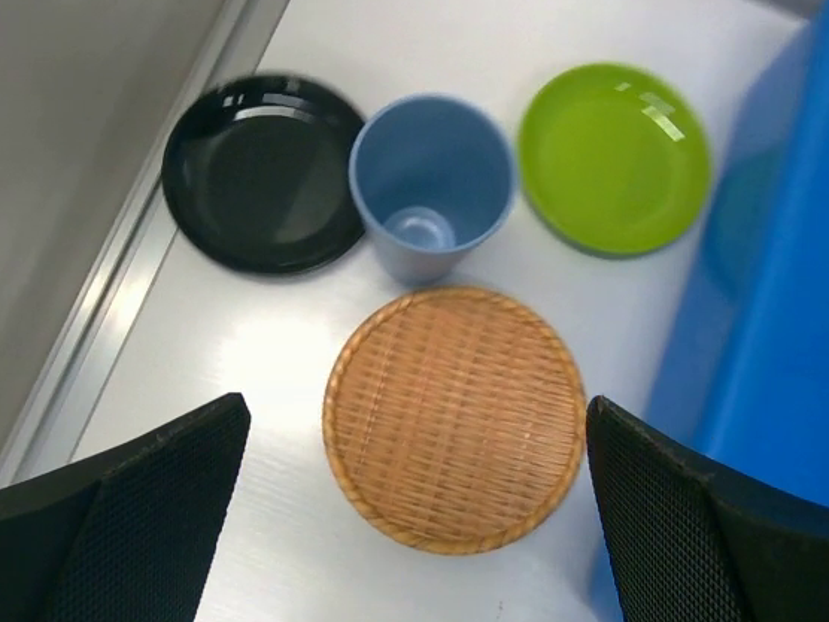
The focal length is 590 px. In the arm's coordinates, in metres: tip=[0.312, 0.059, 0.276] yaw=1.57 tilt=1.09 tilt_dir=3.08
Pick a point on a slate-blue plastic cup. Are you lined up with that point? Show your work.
Slate-blue plastic cup: at (431, 172)
Going straight down, the gripper lands at: (380, 436)
Error right in the image: about 0.026 m
Error up in the image: about 0.167 m
Image right, in the arm's axes = (cos(yaw), sin(yaw)) = (cos(1.57), sin(1.57)) = (0.001, 1.000)
Image up, in the arm's axes = (-sin(yaw), cos(yaw)) = (-1.000, 0.001)
Move = error right * image right + error up * image up = 0.026 * (0.001, 1.000) + 0.167 * (-1.000, 0.001) = (-0.167, 0.026) m
Goal = tip + move = (0.312, 0.059) + (-0.167, 0.026) = (0.145, 0.085) m
Distance to move = sqrt((-0.167)^2 + 0.026^2) = 0.169 m
Lined up (within 0.02 m)? 0.169 >= 0.02, so no
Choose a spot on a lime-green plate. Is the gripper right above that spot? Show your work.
Lime-green plate: at (613, 146)
Going straight down, the gripper lands at: (380, 436)
Error right in the image: about 0.169 m
Error up in the image: about 0.220 m
Image right, in the arm's axes = (cos(yaw), sin(yaw)) = (cos(1.57), sin(1.57)) = (0.001, 1.000)
Image up, in the arm's axes = (-sin(yaw), cos(yaw)) = (-1.000, 0.001)
Move = error right * image right + error up * image up = 0.169 * (0.001, 1.000) + 0.220 * (-1.000, 0.001) = (-0.220, 0.169) m
Goal = tip + move = (0.312, 0.059) + (-0.220, 0.169) = (0.092, 0.228) m
Distance to move = sqrt((-0.220)^2 + 0.169^2) = 0.277 m
Lined up (within 0.02 m)? 0.277 >= 0.02, so no
